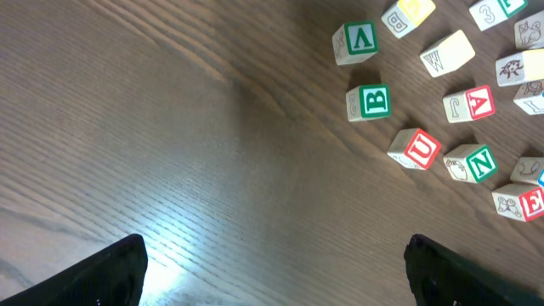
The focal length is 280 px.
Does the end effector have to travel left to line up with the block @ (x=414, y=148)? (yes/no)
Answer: No
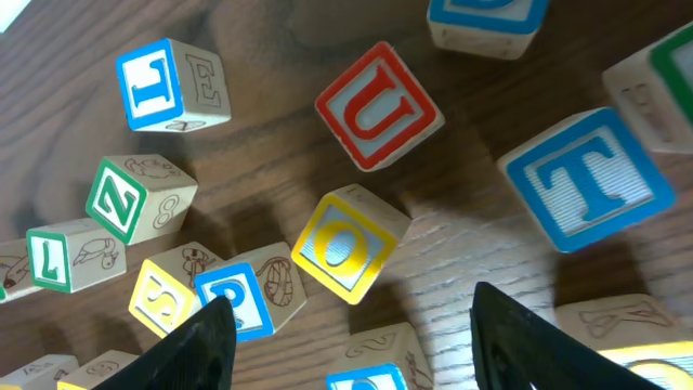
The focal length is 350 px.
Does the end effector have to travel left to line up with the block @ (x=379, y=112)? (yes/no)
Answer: No
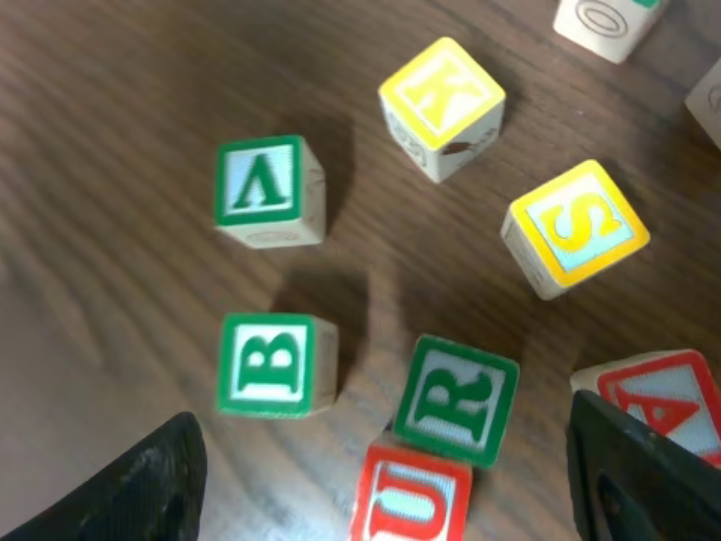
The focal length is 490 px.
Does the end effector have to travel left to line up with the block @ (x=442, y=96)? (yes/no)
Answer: No
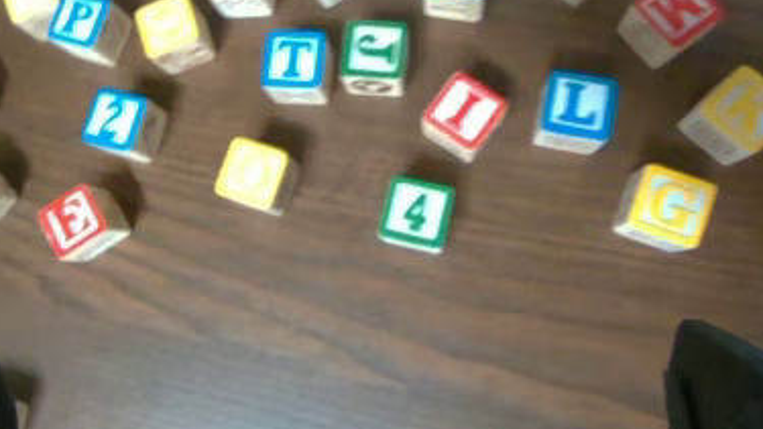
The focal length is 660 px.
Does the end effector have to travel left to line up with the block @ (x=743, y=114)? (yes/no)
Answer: No
